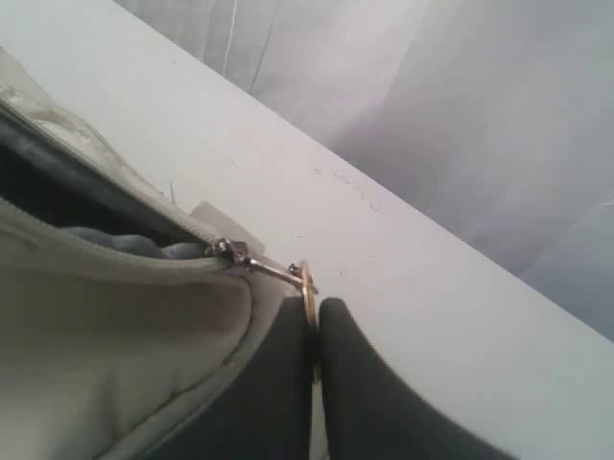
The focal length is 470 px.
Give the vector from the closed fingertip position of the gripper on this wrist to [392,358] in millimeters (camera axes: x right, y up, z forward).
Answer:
(69, -89, 268)

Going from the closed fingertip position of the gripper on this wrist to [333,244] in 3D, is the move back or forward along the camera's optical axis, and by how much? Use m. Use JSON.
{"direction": "forward", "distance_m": 0.327}

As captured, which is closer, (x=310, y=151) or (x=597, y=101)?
(x=597, y=101)

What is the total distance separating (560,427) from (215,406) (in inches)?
16.53

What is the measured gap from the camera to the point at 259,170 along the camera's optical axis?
0.481 metres

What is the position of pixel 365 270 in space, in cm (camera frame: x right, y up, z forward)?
(5.5, -5.7, 43.9)

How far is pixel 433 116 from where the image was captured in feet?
1.663

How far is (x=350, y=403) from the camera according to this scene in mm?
73

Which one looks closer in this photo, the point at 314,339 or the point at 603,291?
the point at 314,339

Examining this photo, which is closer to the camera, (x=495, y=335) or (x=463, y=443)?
(x=463, y=443)

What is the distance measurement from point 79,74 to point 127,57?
6.2 centimetres

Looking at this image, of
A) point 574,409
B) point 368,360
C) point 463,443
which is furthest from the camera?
point 574,409

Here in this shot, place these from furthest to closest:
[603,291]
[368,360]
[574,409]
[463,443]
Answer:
[603,291]
[574,409]
[368,360]
[463,443]

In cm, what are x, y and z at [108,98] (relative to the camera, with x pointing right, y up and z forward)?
(-19.8, 11.2, 47.8)

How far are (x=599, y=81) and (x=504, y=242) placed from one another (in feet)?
0.665

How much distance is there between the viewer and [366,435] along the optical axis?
63 mm

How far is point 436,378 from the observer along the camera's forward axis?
38.9cm

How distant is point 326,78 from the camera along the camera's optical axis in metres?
0.557

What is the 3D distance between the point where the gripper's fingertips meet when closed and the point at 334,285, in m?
0.300

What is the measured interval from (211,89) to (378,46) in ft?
0.629

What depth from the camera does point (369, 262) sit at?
1.468ft

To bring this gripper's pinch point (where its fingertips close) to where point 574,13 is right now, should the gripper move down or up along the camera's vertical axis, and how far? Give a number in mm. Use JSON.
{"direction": "up", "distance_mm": 194}

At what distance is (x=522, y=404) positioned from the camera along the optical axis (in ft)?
1.303

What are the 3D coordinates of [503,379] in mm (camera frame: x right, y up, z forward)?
(168, -146, 408)

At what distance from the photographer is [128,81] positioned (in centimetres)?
50.3
